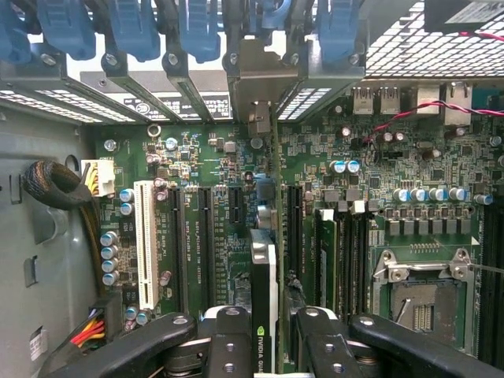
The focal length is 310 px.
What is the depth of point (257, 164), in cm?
21.6
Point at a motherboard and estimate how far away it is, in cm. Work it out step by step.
Position in the image: (379, 234)
Edge pixels: (101, 208), (482, 236)
Size in pixels = √((482 − 101)² + (236 − 208)²) = 382 px
True size ≈ 27.4 cm
Distance = focal length × true size / size in pixels = 310 × 27.4 / 382 = 22.2 cm
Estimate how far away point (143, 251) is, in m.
0.207
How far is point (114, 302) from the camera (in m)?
0.206
